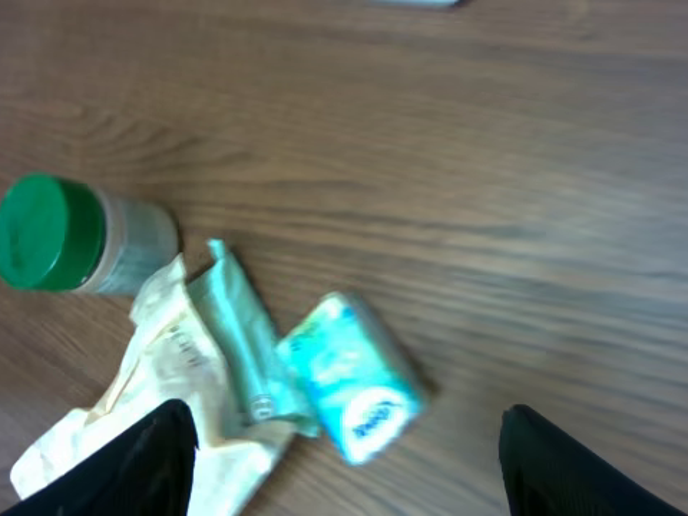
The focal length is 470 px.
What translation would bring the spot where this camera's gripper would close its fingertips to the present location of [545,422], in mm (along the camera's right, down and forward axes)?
(33, -6, -15)

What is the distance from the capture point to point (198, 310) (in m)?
0.272

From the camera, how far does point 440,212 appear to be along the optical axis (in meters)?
0.248

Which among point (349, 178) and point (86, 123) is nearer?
point (349, 178)

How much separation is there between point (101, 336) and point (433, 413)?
25.3 centimetres

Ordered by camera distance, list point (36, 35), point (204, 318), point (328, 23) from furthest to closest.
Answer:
point (36, 35) → point (328, 23) → point (204, 318)

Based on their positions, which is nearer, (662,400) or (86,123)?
(662,400)

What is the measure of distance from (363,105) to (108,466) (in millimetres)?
246

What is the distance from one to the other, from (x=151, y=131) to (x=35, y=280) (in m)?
0.147

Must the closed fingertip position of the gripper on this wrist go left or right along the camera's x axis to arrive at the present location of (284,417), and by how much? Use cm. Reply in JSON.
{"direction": "left", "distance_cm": 3.4}

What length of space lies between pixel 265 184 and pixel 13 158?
281mm

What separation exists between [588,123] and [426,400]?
0.160 meters

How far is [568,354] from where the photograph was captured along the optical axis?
0.214 m

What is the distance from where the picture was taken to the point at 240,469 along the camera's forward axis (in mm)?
215

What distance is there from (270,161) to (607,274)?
204 mm

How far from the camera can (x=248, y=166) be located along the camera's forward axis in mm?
307

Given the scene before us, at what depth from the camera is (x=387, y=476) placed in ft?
0.801

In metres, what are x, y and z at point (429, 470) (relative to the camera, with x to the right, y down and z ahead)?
(0.044, 0.108, 0.235)

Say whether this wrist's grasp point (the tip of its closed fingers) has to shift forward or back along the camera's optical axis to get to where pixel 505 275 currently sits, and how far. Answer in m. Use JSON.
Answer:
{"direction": "forward", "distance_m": 0.135}

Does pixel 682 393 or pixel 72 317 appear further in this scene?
pixel 72 317

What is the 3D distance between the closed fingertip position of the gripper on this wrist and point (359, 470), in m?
0.176

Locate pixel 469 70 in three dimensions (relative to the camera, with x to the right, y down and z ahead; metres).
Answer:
(0.069, -0.102, 0.250)

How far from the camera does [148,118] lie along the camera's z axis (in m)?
0.354

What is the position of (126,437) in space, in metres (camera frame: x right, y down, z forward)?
(-0.034, 0.028, 0.074)

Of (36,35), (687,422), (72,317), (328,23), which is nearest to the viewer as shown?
(687,422)

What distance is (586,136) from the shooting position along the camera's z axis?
0.221 m

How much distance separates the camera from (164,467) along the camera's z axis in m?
0.078
